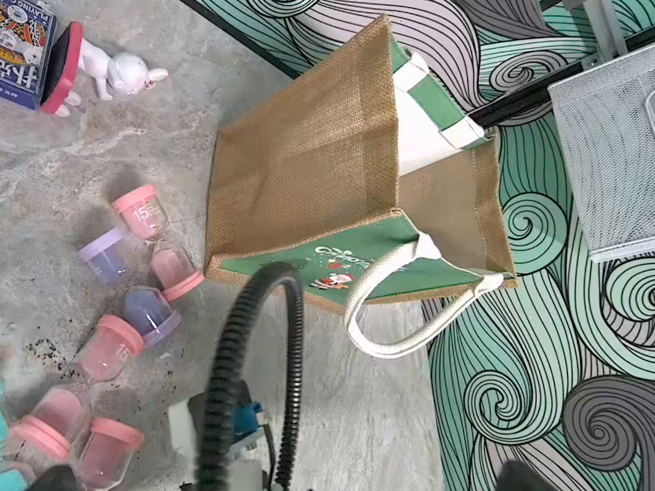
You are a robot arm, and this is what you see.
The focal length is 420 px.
to reach the white rabbit figurine at (117, 72) do the jaws go right?
no

to reach the card box at (5, 43) do the jaws go right?
no

Give the up/down error between the gripper's forward axis and the white rabbit figurine at (117, 72), measured in the wrist camera view. Measure in cm. Round it. Count down as positive.
-4

